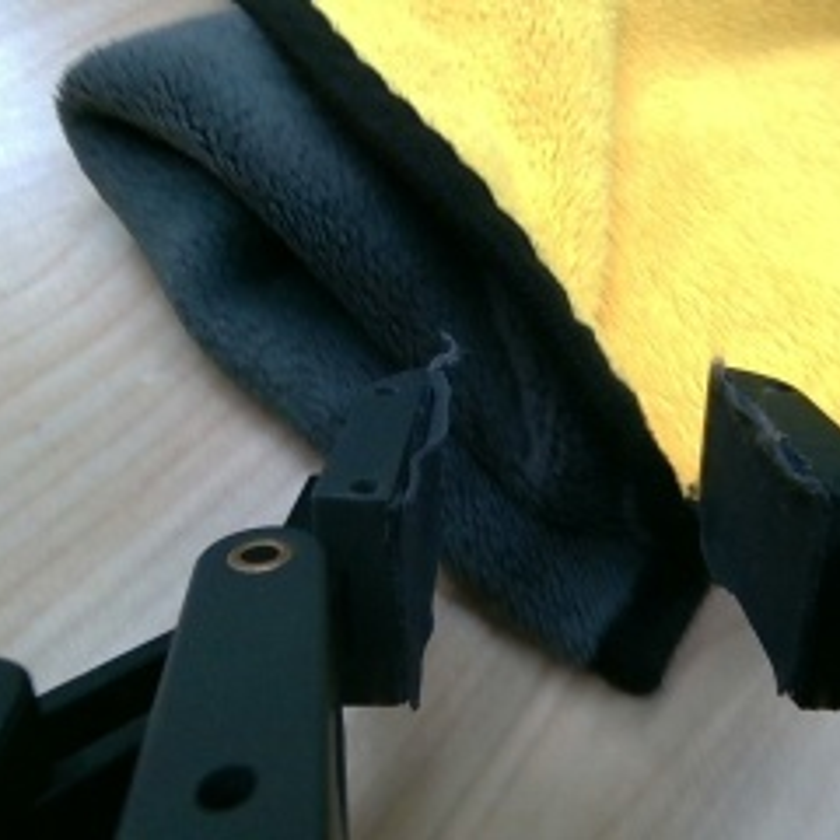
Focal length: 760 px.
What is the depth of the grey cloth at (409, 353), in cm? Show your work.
Real size ≈ 13.4 cm
Edges: (89, 57), (691, 613)
Size in the image = √((691 - 89)² + (613 - 57)²) = 819 px
Distance from the camera = focal length · real size / size in the image = 760 · 13.4 / 819 = 12.4 cm
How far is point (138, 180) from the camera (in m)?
0.136
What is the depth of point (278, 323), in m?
0.134
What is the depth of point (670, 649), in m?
0.118
